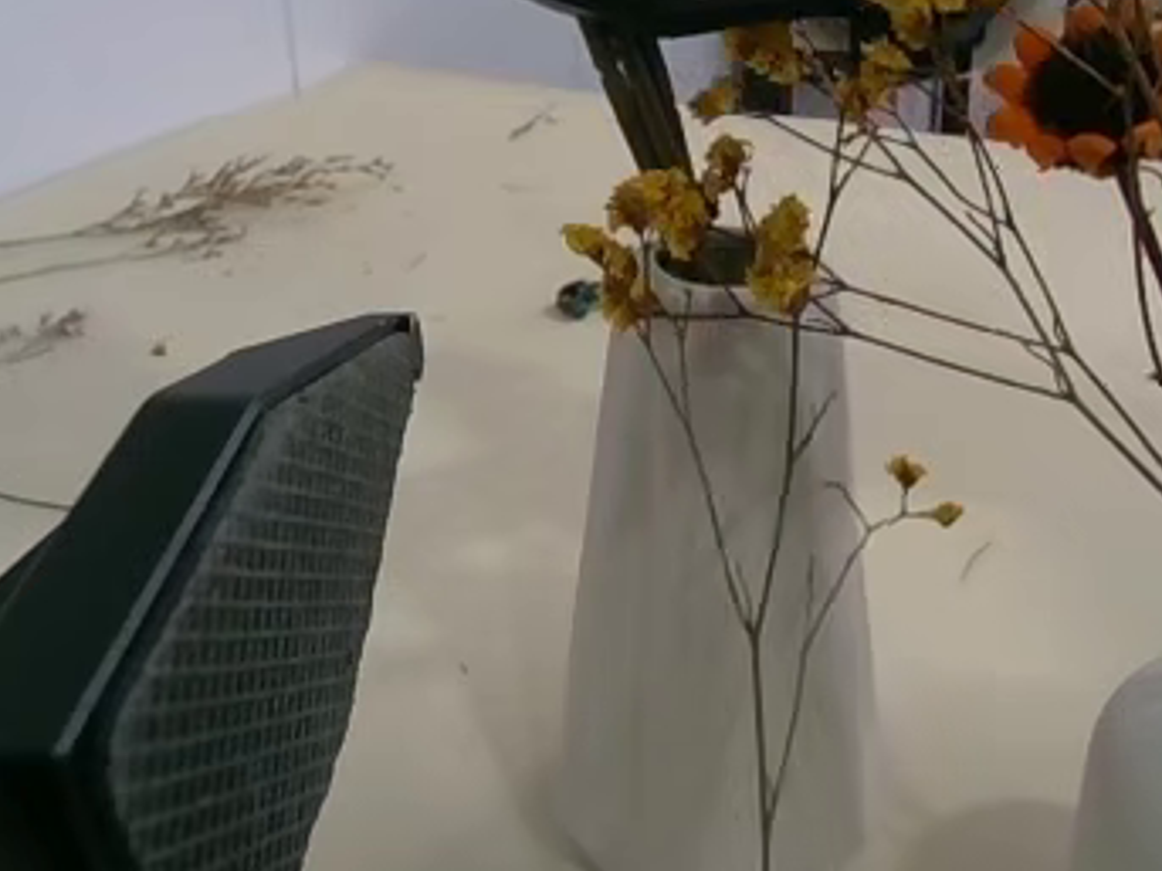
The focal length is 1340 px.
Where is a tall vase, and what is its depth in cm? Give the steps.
Pixel: (662, 710)
Endpoints: (582, 584), (866, 607)
Apparent size = sqrt((866 - 582)**2 + (607 - 584)**2) = 285 px
True size ~ 6.0 cm
Distance = focal length * true size / apparent size = 1340 * 6.0 / 285 = 28.2 cm
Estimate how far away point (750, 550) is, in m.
0.266
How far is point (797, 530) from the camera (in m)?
0.268
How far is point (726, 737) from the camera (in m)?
0.271
